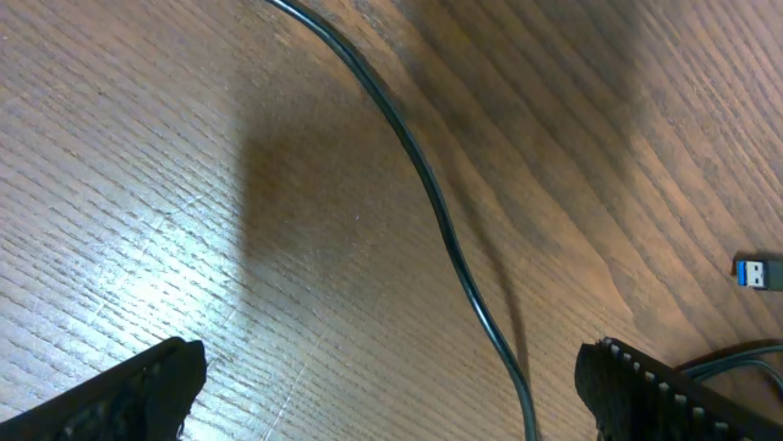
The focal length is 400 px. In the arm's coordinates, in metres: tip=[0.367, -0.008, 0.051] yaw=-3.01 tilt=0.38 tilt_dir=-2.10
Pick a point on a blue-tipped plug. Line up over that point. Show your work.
Blue-tipped plug: at (759, 272)
Going straight down, the gripper lands at: (354, 282)
Error right in the picture ~ 0.197 m
Error up in the picture ~ -0.004 m
Picture right, in the arm's axes = (cos(yaw), sin(yaw)) = (cos(-3.01), sin(-3.01)) = (-0.991, -0.131)
Picture up, in the arm's axes = (-sin(yaw), cos(yaw)) = (0.131, -0.991)
Move = error right * picture right + error up * picture up = 0.197 * (-0.991, -0.131) + (-0.004) * (0.131, -0.991) = (-0.196, -0.022) m
New position = tip + move = (0.367, -0.008) + (-0.196, -0.022) = (0.171, -0.030) m
Length of the move = sqrt((-0.196)**2 + (-0.022)**2) = 0.197 m
Lined up to begin with (within 0.02 m)? 0.197 >= 0.02, so no
